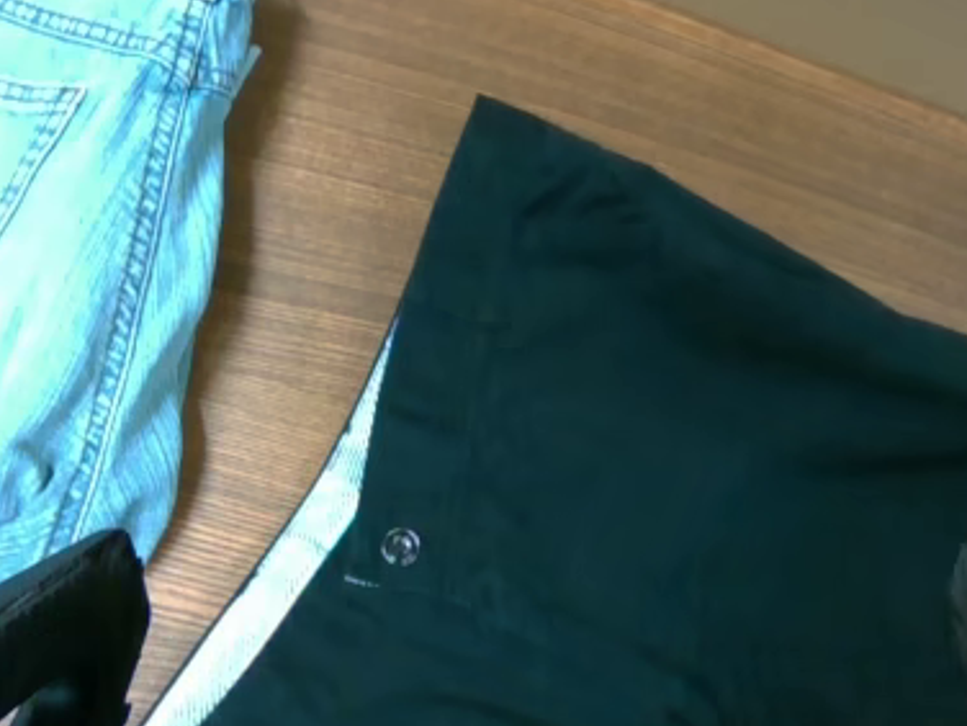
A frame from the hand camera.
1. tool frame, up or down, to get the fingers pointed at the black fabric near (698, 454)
To aim directly at the black fabric near (698, 454), the end effector must shift, in its own frame, down.
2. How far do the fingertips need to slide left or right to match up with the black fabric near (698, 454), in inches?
Roughly 2.7 inches to the right for the black fabric near (698, 454).
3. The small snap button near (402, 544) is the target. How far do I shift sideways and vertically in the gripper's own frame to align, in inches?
The in-plane displacement from the gripper axis to the small snap button near (402, 544) amounts to 2.5 inches to the left and 7.1 inches down.
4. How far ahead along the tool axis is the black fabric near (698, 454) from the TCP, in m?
0.251 meters or so.
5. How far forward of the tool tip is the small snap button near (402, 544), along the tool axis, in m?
0.193 meters or so.
